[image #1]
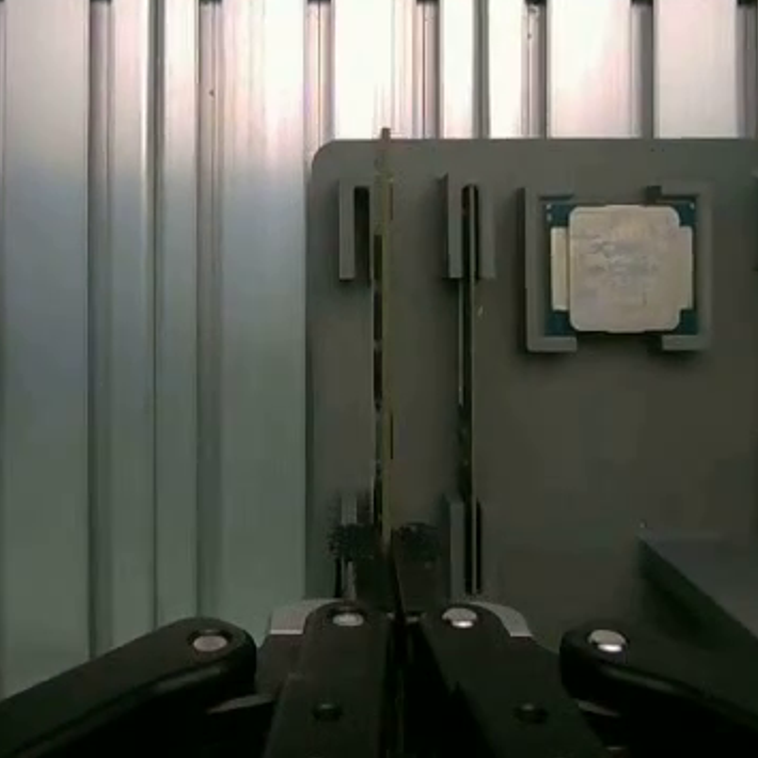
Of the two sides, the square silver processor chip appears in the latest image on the right.
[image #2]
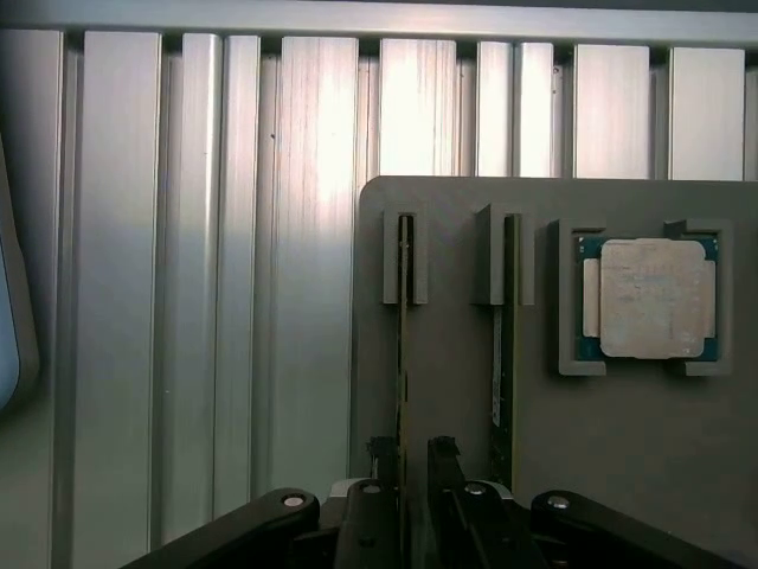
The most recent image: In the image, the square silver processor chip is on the right.
